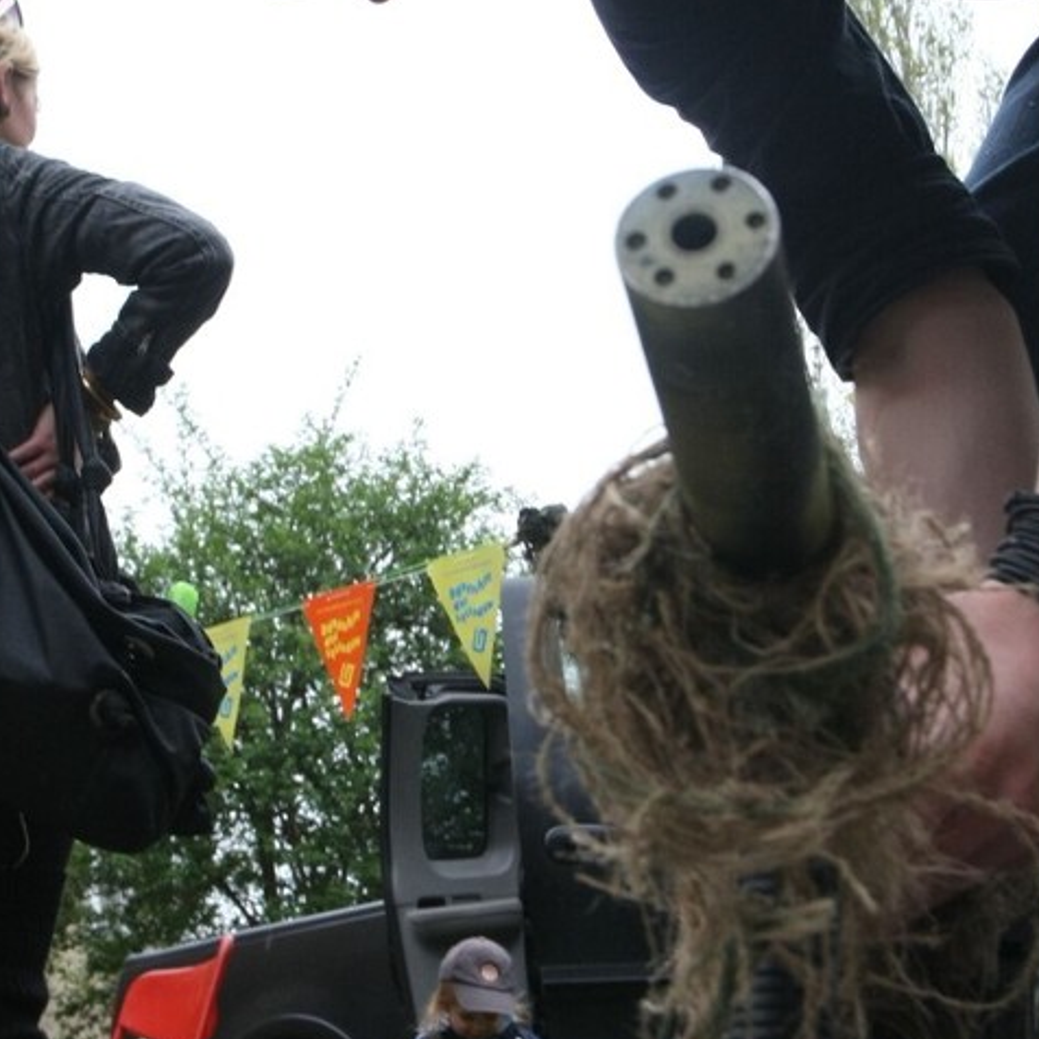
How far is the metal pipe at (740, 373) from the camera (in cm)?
132.5
